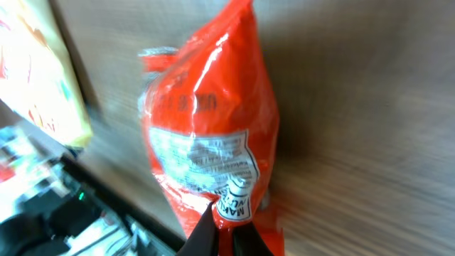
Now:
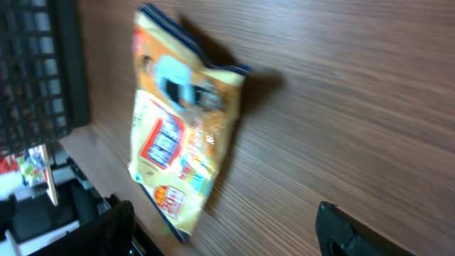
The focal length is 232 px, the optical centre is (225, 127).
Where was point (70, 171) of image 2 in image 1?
hidden
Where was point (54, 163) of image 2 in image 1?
[51, 158]
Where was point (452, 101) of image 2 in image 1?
out of view
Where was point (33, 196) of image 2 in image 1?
[44, 192]
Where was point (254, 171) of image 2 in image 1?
[90, 47]
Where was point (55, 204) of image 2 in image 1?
[67, 194]
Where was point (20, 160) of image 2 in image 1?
[17, 163]
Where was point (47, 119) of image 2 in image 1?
out of view
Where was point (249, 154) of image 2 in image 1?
[77, 29]
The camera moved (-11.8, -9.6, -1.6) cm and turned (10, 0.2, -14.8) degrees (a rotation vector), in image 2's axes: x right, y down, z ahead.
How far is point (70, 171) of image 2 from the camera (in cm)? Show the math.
Same point in image 1: hidden, so can't triangulate
Estimated depth ≈ 211.2 cm
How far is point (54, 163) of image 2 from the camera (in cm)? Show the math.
Same point in image 1: (51, 158)
Lens distortion: small
Without the rotation = (51, 158) rotated by (-10, -0.2, 14.8) degrees = (38, 153)
Parallax in x = 38 - 54 = -16 px
Pixels from centre = 38 - 225 = -187 px
Depth = (focal length · move right - pixels from centre · move ahead) / parallax = (232 · (-11.8) - (-187) · (-1.6)) / (-16) = (-2737.6 - 299.2) / (-16) = -3036.8 / (-16) = 189.8 cm
